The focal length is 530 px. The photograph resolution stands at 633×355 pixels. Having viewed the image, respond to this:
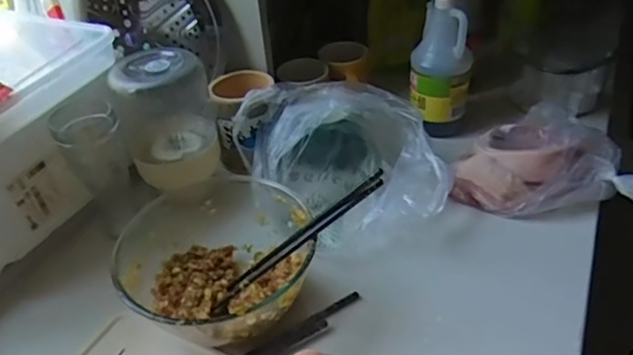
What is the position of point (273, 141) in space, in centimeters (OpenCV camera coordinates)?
(-5.4, -4.6, 66.8)

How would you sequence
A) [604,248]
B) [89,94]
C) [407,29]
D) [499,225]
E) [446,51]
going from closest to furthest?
[89,94] → [499,225] → [446,51] → [604,248] → [407,29]

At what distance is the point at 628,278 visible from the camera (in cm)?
85.1

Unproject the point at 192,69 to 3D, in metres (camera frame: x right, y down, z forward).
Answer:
(-0.148, -0.128, 0.633)

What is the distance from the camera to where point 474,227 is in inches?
25.93

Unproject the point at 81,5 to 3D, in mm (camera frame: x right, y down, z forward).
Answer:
(-293, -214, 661)

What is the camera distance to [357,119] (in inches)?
27.86

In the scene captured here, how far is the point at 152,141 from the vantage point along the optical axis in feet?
2.274

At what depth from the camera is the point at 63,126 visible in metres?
0.600

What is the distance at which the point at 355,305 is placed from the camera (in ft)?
1.914

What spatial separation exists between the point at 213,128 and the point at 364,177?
0.705 feet

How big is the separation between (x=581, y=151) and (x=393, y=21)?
1.386 feet

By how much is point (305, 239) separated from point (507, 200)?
282mm

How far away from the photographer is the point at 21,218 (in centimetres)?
60.2

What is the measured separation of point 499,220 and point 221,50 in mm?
447

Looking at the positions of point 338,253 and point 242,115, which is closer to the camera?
point 338,253

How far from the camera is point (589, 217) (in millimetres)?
660

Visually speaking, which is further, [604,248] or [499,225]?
[604,248]

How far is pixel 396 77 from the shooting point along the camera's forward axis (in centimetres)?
97.0

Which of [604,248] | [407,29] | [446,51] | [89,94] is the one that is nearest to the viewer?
[89,94]

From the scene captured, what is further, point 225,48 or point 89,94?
point 225,48

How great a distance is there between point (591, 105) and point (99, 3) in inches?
30.06

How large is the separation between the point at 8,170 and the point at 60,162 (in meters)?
0.068
